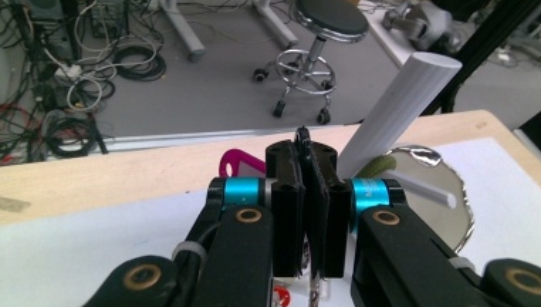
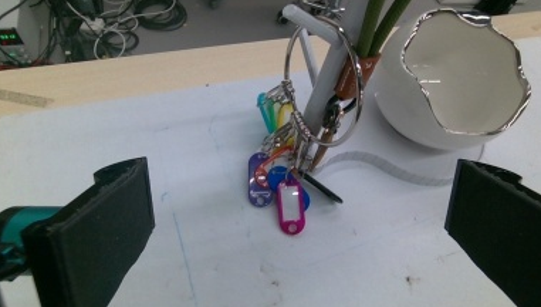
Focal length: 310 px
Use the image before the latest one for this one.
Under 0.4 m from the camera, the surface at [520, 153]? No.
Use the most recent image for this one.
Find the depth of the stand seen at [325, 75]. Approximately 0.22 m.
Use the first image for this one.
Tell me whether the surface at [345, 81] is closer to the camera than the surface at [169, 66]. No.
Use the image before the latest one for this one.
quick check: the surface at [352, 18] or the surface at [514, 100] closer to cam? The surface at [352, 18].
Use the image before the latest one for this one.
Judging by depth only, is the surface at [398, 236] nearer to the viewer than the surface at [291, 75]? Yes.
